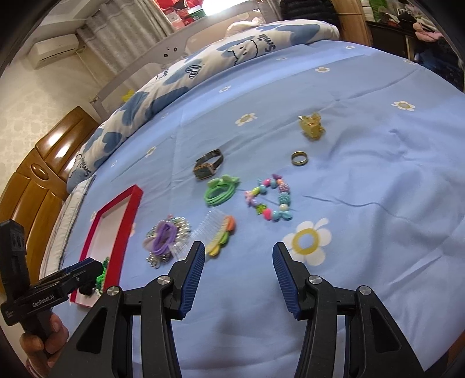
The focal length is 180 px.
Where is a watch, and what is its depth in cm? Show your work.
Position in the image: (209, 167)
Endpoints: (194, 174), (223, 155)
Apparent size = √((223 - 194)² + (174 - 155)²) = 35 px
Physical size ≈ 6.0 cm
Distance from the camera = focal length × physical size / apparent size = 180 × 6.0 / 35 = 30.9 cm
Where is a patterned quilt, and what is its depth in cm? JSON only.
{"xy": [203, 67], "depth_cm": 70.5}
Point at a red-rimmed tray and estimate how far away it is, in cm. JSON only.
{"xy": [134, 203], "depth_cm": 35.0}
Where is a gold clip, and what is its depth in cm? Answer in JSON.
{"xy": [311, 126], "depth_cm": 23.0}
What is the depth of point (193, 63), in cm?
72.5
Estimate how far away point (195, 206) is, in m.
0.270
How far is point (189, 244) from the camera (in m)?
0.225
